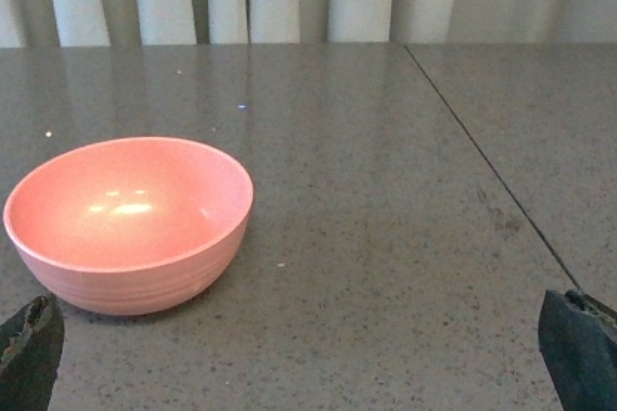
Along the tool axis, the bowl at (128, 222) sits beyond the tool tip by 250 millimeters.
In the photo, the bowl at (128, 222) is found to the left of the gripper.
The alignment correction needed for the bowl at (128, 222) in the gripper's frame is 80 millimeters to the left and 156 millimeters down.
